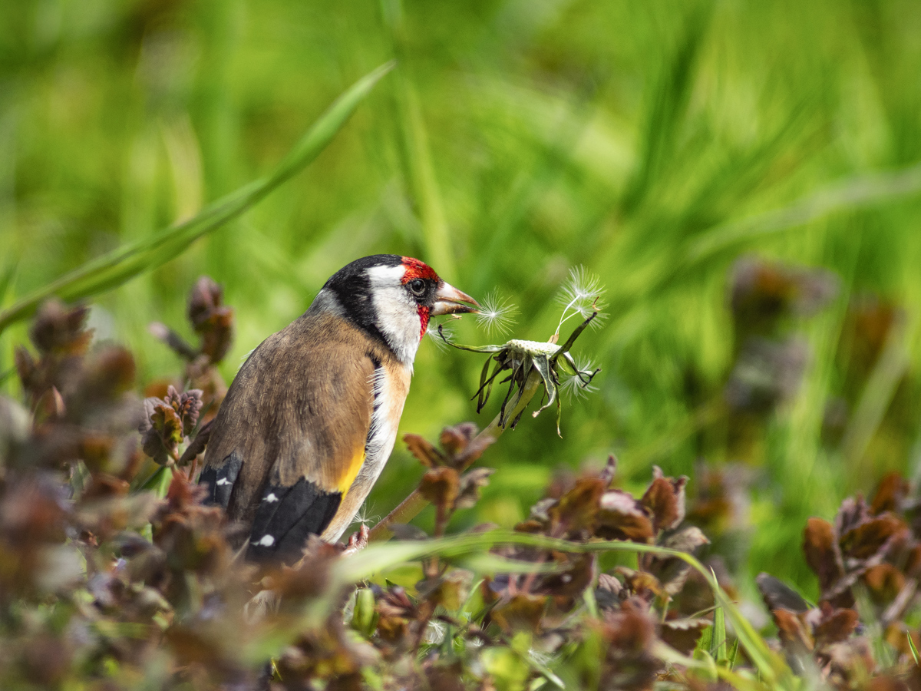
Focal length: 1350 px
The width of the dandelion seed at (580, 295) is 0.009 metres.
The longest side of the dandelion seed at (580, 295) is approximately 0.015 metres.
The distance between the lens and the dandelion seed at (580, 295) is 0.278 metres.
